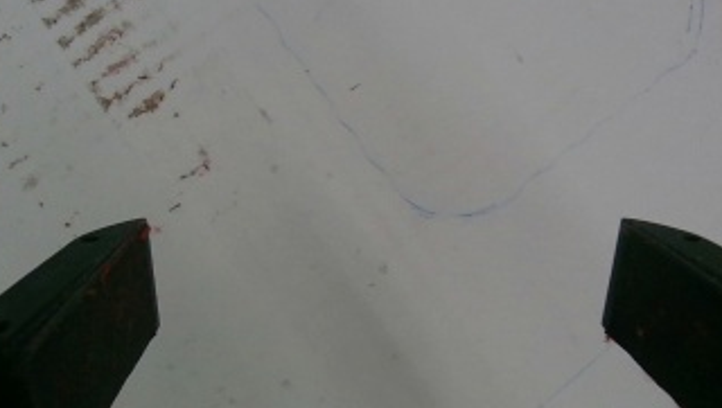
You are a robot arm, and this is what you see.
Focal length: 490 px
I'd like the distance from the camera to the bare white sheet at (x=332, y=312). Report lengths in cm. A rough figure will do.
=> about 19 cm
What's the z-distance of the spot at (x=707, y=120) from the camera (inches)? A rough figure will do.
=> about 9 in
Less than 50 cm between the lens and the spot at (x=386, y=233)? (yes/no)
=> yes
